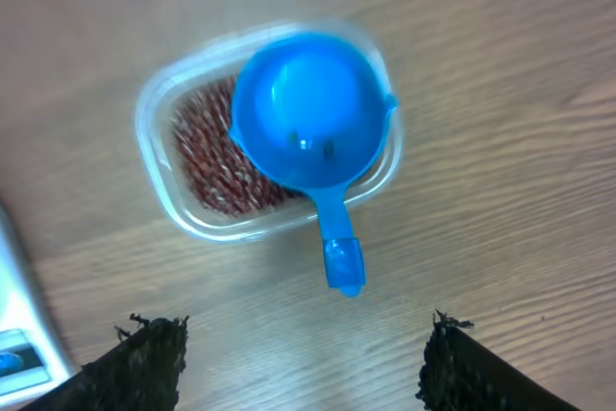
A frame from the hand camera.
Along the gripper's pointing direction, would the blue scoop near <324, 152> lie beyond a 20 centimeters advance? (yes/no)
No.
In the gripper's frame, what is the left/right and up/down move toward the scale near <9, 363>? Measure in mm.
Left: 244 millimeters, down: 170 millimeters.
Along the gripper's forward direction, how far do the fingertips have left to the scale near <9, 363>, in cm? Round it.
14 centimeters.
